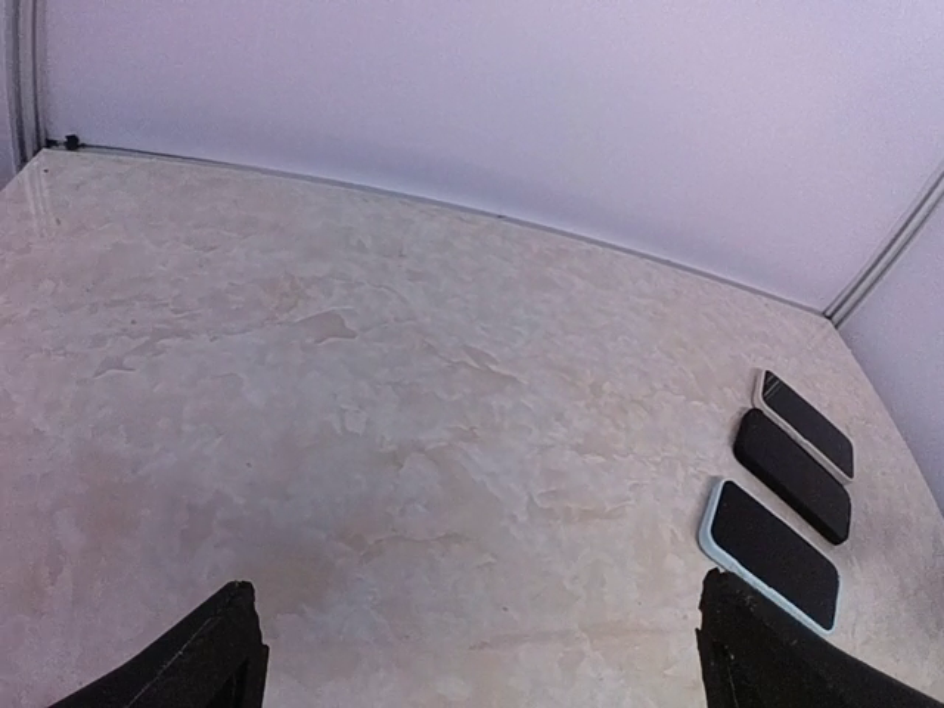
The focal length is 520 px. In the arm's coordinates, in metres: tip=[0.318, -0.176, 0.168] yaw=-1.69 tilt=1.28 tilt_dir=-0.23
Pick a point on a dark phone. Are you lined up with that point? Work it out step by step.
Dark phone: at (764, 449)
Spot straight below the gripper: (358, 702)
Gap right in the picture: about 0.328 m
Gap up in the picture: about 0.203 m
Picture right, in the arm's axes = (cos(yaw), sin(yaw)) = (cos(-1.69), sin(-1.69)) = (-0.119, -0.993)
Picture up, in the arm's axes = (-sin(yaw), cos(yaw)) = (0.993, -0.119)
Move = gap right * picture right + gap up * picture up = 0.328 * (-0.119, -0.993) + 0.203 * (0.993, -0.119) = (0.163, -0.350) m
Target = tip + move = (0.318, -0.176) + (0.163, -0.350) = (0.481, -0.526) m
Length of the move = sqrt(0.163^2 + (-0.350)^2) = 0.386 m
Lined up (within 0.02 m)? 0.386 >= 0.02, so no
